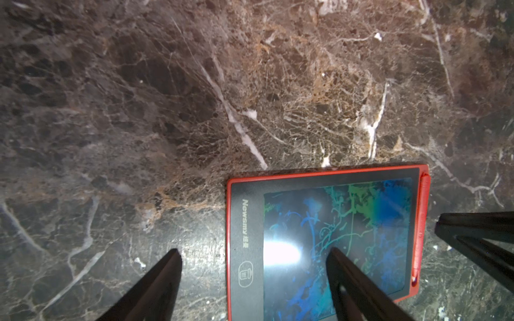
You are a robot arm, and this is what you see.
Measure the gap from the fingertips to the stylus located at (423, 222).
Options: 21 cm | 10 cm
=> 21 cm
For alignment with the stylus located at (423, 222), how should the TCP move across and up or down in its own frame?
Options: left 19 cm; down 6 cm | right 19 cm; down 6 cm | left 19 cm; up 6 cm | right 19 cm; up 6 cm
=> right 19 cm; down 6 cm
